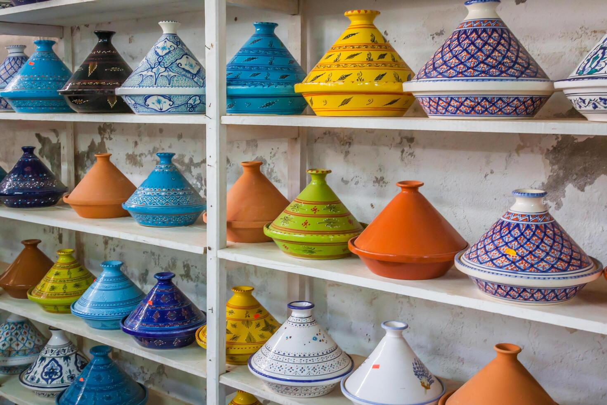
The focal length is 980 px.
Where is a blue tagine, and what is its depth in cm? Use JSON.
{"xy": [166, 78], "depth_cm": 261.4}
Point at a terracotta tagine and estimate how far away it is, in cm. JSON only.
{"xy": [358, 74], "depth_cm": 228.1}
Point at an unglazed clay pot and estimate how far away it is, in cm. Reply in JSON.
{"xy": [409, 239], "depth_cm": 224.9}
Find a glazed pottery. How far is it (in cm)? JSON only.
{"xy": [528, 257], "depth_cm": 206.0}
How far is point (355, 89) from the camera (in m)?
2.27
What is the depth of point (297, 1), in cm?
269.1
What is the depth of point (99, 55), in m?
2.87
